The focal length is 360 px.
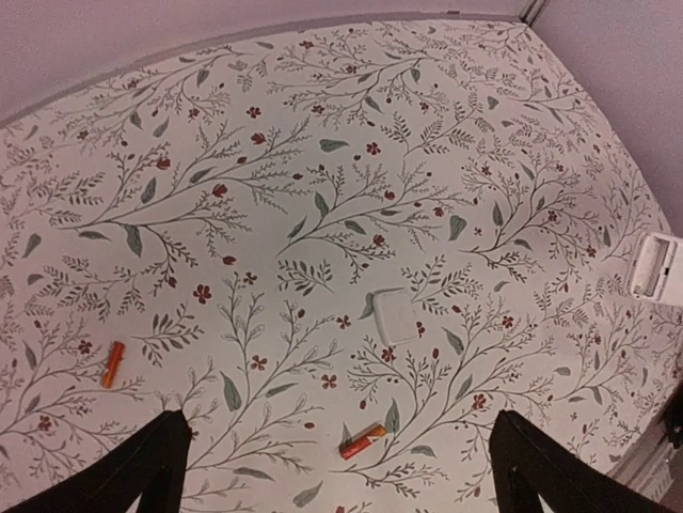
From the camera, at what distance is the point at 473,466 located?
0.288 m

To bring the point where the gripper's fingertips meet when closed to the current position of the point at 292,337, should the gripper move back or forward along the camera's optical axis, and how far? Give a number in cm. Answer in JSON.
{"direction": "forward", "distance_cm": 21.6}

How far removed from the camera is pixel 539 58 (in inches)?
21.41

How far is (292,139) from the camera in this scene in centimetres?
38.1

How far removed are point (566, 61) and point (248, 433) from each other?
0.850 m

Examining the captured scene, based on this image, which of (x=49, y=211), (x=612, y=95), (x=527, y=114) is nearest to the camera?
(x=49, y=211)

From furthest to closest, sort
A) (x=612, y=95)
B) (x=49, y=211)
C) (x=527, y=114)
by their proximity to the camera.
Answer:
(x=612, y=95) → (x=527, y=114) → (x=49, y=211)

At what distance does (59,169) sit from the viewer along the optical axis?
1.070ft

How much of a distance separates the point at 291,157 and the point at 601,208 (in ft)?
1.429

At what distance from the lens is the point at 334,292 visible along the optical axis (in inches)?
12.96

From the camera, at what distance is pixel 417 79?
45.1 centimetres

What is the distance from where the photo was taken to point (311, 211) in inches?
13.93

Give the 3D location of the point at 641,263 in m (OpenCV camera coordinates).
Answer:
(0.225, 0.009, 0.205)

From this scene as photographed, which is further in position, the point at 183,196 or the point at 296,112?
the point at 296,112

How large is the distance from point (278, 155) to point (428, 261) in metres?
0.190

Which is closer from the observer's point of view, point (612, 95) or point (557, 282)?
point (557, 282)

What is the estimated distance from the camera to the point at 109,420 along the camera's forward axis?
0.253 meters

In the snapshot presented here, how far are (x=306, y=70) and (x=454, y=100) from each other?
20.0 cm

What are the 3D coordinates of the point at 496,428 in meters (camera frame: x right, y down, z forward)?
(0.047, 0.052, 0.092)

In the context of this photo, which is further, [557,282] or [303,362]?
[557,282]

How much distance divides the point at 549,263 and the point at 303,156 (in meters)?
0.307

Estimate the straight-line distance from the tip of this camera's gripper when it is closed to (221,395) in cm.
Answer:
22.4

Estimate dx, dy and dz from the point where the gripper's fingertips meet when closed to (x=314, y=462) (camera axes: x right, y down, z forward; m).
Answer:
(-0.021, 0.126, 0.180)

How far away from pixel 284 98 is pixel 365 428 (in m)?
0.361

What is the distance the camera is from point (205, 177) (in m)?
0.349

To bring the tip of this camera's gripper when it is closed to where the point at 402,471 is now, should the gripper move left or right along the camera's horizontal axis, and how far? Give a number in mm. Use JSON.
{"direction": "right", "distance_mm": 57}

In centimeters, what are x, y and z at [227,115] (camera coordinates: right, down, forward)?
(-12.5, -15.3, 38.1)
